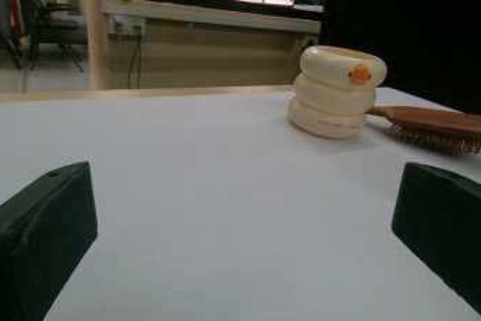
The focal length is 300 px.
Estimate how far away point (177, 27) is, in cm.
154.2
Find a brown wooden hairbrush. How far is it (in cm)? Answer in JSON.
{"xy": [448, 129], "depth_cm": 37.3}
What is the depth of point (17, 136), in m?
0.31
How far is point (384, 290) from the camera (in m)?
0.19
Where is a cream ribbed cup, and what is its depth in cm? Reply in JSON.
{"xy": [336, 90], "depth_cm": 36.0}
